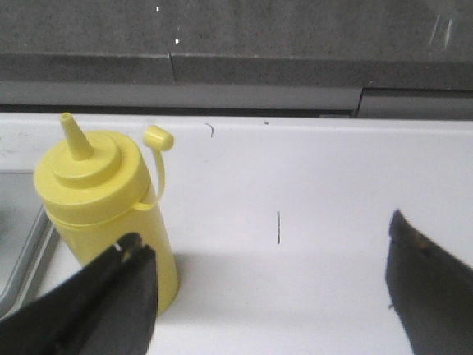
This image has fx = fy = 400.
How far do I need to slide sideways to line up with the bottle located at [92, 178] (mm)? Format: JSON Count left as positive.
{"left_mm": 95}
What distance along the pointing axis separates the jaws from the bottle located at [92, 178] (mm)? Format: JSON
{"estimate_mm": 104}
